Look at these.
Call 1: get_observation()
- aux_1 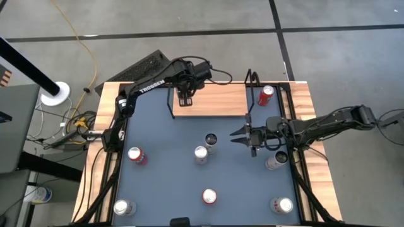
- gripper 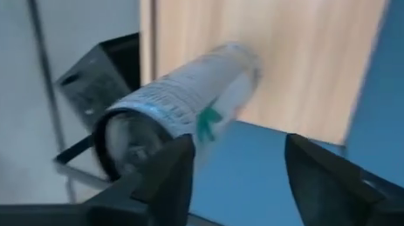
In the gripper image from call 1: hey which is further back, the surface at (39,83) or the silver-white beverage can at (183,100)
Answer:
the surface at (39,83)
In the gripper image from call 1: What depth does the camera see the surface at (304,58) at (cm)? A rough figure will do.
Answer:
23 centimetres
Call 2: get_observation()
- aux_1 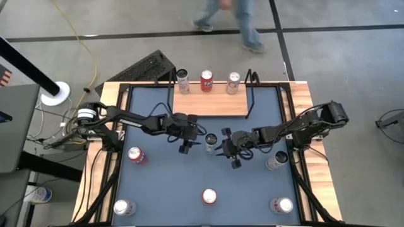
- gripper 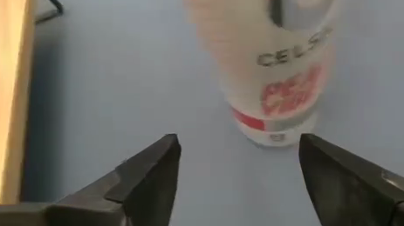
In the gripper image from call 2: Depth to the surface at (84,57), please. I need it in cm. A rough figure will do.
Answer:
27 centimetres
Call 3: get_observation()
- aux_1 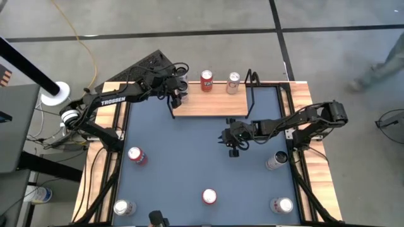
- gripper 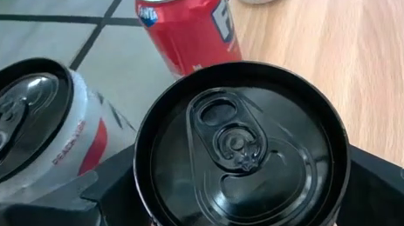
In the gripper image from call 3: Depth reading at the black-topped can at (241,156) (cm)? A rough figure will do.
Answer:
8 centimetres
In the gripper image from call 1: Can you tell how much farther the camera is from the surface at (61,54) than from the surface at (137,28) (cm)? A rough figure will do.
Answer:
26 centimetres
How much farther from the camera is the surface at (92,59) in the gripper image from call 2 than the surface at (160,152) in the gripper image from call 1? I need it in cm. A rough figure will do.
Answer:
18 centimetres
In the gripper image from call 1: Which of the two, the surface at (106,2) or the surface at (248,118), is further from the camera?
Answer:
the surface at (106,2)
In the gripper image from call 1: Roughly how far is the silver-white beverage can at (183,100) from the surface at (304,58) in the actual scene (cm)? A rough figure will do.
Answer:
13 centimetres
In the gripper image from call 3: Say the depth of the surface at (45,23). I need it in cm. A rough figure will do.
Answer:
208 centimetres
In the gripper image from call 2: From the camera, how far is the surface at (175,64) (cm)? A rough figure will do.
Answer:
24 centimetres
